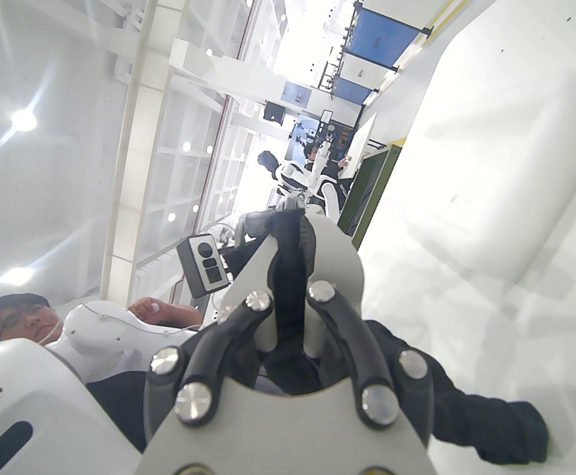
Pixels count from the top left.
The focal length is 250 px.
- the surface at (x=433, y=233) to the surface at (x=28, y=112) straight line: 4.41 m.
- closer: the surface at (x=28, y=112) or the surface at (x=133, y=204): The surface at (x=28, y=112).
- less depth (the surface at (x=74, y=84) vs the surface at (x=255, y=8)): The surface at (x=74, y=84).
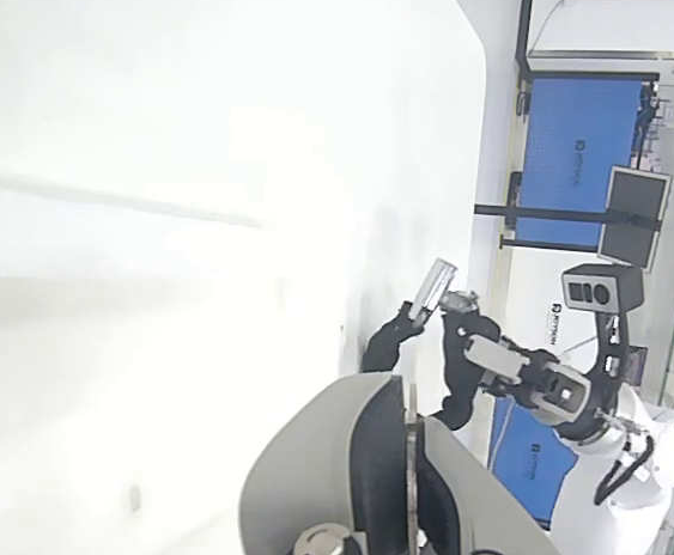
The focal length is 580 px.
- the surface at (x=419, y=231) to the surface at (x=126, y=293) straight line: 0.41 m.
- closer: the surface at (x=566, y=215) or the surface at (x=572, y=42): The surface at (x=566, y=215).
- less depth (the surface at (x=419, y=231) vs the surface at (x=553, y=402)): The surface at (x=553, y=402).
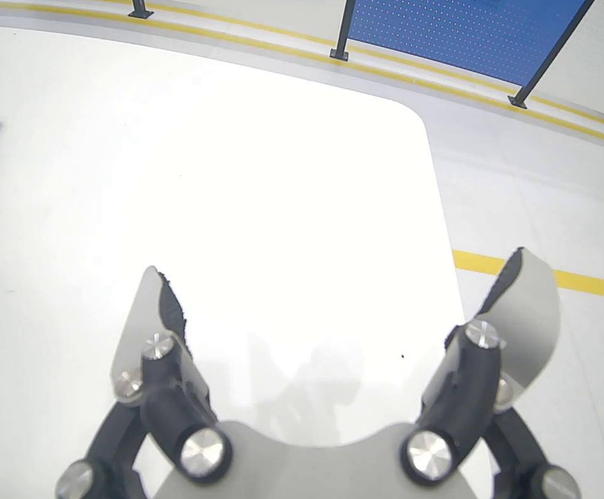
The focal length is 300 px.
- the surface at (x=240, y=120) to the surface at (x=208, y=44) straight line: 2.16 m.
- closer: the surface at (x=240, y=120) or the surface at (x=300, y=28): The surface at (x=240, y=120).
- less depth (the surface at (x=52, y=215) vs the surface at (x=208, y=44)): The surface at (x=52, y=215).
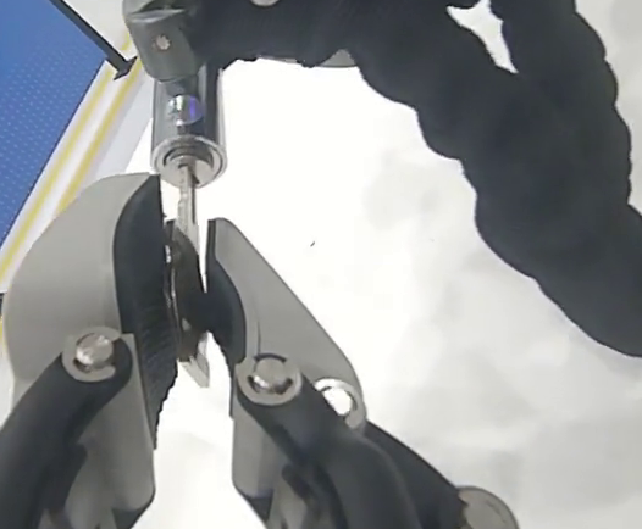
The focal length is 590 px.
- the surface at (x=475, y=450) to the surface at (x=286, y=146) straight line: 0.26 m.
- closer: the surface at (x=286, y=146) or the surface at (x=73, y=313): The surface at (x=73, y=313).
- less depth (the surface at (x=62, y=378) vs the surface at (x=475, y=450)): The surface at (x=62, y=378).
